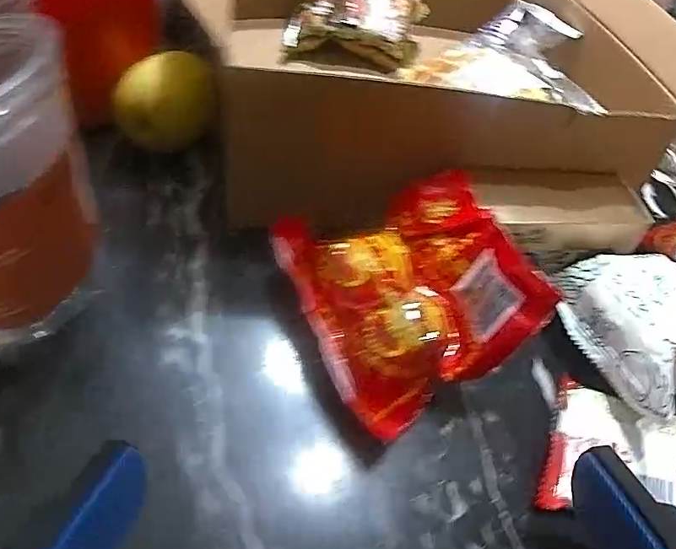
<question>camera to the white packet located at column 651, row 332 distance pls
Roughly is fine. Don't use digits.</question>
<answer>eighteen centimetres</answer>
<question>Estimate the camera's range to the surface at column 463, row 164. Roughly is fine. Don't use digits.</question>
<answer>twenty-two centimetres</answer>
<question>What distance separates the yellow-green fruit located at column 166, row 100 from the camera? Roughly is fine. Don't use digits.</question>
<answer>twenty-four centimetres</answer>
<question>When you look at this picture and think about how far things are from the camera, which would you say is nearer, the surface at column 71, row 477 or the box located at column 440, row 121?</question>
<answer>the surface at column 71, row 477</answer>
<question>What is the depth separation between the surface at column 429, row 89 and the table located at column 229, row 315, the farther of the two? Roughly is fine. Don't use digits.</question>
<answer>three centimetres</answer>
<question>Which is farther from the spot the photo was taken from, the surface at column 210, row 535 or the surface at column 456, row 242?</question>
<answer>the surface at column 456, row 242</answer>
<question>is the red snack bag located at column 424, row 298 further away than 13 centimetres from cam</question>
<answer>yes</answer>
